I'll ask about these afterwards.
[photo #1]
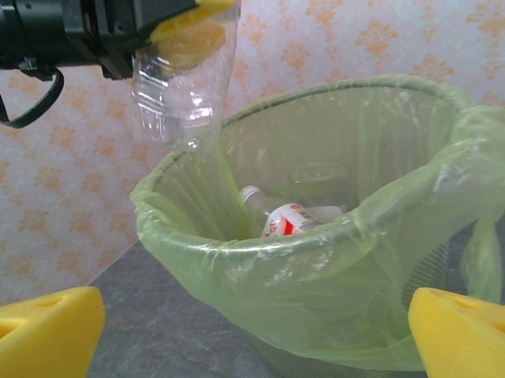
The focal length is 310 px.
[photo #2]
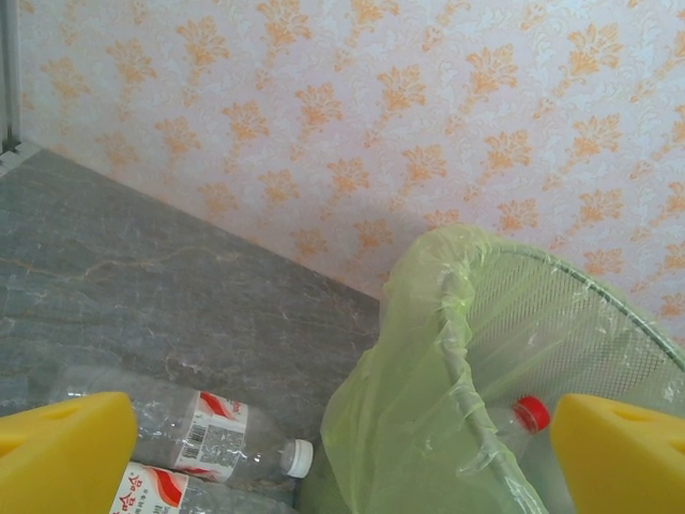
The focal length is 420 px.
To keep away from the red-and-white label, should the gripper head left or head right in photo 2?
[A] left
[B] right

[B] right

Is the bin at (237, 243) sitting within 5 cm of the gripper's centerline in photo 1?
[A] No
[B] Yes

[B] Yes

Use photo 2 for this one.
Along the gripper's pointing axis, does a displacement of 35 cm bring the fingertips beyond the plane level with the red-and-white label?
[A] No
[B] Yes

[B] Yes

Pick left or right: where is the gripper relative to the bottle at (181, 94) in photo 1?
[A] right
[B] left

[A] right

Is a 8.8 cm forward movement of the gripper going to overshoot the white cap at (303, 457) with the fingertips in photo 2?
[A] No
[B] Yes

[A] No

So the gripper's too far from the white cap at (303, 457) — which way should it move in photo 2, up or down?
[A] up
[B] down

[B] down

